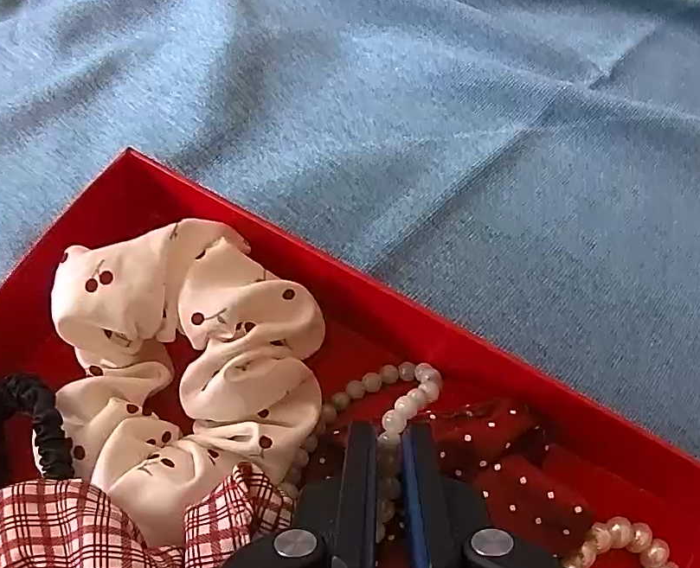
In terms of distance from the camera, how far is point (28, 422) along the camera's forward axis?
0.461 feet

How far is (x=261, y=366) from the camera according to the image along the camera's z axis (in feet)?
0.445

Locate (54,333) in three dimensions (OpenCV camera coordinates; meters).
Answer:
(-0.099, 0.016, 0.157)

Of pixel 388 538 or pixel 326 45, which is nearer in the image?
pixel 388 538

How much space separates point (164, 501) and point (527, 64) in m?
0.239

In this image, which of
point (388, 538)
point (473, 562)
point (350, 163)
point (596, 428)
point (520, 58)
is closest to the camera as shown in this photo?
point (473, 562)

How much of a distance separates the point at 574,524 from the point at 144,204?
161 mm

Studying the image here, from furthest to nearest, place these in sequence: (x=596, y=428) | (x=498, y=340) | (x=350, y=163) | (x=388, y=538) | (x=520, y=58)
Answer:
(x=520, y=58) → (x=350, y=163) → (x=498, y=340) → (x=596, y=428) → (x=388, y=538)

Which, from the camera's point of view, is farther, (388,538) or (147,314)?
(147,314)

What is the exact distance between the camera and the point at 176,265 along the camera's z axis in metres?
0.135

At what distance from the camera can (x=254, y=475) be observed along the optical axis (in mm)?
107

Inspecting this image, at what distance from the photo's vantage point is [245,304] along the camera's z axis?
0.135 meters

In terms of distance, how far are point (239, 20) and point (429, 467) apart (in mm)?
225

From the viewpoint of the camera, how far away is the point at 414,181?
20.0cm

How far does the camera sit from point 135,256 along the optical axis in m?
0.131

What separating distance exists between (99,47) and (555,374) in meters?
0.267

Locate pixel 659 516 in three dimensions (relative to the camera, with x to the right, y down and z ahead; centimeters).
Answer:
(9.8, 7.4, 13.7)

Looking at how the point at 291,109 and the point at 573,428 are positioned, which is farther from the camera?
the point at 291,109

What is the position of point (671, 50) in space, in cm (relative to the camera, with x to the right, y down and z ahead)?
(18.7, -14.0, 24.9)

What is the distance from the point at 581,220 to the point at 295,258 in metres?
0.117

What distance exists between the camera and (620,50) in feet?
0.801

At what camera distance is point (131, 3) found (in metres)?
0.249

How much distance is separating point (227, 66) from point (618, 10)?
22.9cm
